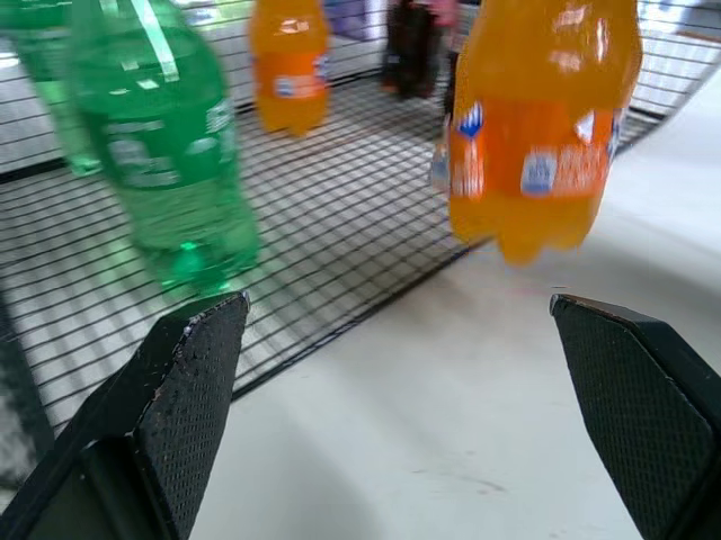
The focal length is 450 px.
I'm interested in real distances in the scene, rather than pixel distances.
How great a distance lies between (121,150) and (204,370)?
0.419 ft

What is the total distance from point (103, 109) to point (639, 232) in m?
0.29

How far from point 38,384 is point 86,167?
7.05 inches

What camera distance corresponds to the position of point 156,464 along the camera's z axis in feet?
0.20

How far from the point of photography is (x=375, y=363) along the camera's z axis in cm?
19.5

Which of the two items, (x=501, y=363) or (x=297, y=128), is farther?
(x=297, y=128)

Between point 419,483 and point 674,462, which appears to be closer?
point 674,462

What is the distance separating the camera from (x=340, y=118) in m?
0.39

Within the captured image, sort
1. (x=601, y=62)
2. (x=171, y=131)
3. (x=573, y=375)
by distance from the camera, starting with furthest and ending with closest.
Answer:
(x=171, y=131) > (x=601, y=62) > (x=573, y=375)

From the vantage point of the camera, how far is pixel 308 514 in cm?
14.7

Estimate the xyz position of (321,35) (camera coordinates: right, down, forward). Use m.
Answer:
(-0.027, -0.173, 0.320)

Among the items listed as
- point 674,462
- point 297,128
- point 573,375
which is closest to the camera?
point 674,462

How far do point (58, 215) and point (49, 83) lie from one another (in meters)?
0.08

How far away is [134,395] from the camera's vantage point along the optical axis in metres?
0.06

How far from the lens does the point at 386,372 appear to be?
19.2cm

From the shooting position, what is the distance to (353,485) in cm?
15.6

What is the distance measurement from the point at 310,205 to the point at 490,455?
0.19 meters

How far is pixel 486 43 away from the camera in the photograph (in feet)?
0.49

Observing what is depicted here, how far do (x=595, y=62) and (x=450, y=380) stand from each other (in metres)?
0.13

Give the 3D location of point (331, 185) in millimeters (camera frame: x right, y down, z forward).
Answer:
(-19, -62, 310)

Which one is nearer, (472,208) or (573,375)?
(573,375)

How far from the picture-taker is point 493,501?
0.495 ft

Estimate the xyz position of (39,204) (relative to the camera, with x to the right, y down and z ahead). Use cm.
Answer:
(-21.1, -4.6, 29.0)
